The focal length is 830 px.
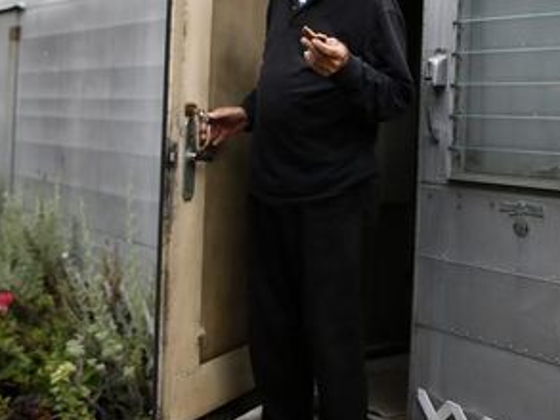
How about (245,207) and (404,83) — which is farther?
(245,207)

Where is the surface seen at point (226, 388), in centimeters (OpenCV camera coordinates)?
(-21, 72, 351)

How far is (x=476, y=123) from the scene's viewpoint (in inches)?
118

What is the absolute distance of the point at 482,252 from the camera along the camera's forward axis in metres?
2.98

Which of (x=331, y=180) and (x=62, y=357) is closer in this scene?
(x=331, y=180)

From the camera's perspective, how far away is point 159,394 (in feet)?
10.5

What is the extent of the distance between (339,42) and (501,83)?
2.30 feet

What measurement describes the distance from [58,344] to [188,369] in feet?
6.44

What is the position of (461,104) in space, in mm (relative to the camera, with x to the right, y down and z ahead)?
(687, -400, 3054)

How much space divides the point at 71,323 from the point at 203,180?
7.46 ft

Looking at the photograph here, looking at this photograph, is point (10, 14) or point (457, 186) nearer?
point (457, 186)

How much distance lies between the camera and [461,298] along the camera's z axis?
121 inches

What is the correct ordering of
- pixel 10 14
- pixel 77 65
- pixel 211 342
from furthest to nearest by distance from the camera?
1. pixel 10 14
2. pixel 77 65
3. pixel 211 342

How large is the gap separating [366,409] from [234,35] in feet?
5.12

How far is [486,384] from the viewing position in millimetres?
2977

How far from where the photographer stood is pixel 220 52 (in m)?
3.33

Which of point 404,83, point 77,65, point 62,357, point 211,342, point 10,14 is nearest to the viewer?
point 404,83

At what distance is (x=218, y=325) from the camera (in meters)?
3.45

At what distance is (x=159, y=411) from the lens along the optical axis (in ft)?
10.5

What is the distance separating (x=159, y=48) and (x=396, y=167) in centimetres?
172

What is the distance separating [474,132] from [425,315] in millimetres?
739

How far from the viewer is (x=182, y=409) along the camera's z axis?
330cm

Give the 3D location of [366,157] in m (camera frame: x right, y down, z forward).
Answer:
(0.30, -0.19, 2.88)
